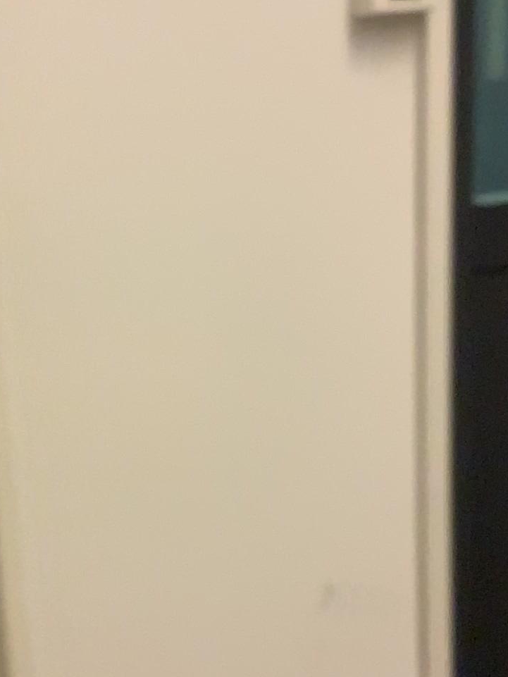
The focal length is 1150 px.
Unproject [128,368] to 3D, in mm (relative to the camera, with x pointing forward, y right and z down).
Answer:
(1151, -126, 30)

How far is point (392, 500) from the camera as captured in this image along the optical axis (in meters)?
1.31

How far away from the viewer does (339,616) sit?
1.31m

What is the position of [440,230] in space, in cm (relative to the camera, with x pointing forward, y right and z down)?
(129, 20, -12)

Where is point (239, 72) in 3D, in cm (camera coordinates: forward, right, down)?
(114, -1, -26)

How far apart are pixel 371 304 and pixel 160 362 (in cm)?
24

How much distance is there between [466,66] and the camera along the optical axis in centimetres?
131

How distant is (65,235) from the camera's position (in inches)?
43.2

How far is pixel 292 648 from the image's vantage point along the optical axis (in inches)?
51.0

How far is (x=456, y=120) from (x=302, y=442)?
1.29ft

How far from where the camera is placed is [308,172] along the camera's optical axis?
1191 mm

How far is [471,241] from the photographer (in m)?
1.36

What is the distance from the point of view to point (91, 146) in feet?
3.59

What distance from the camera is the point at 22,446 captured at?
1.12 meters
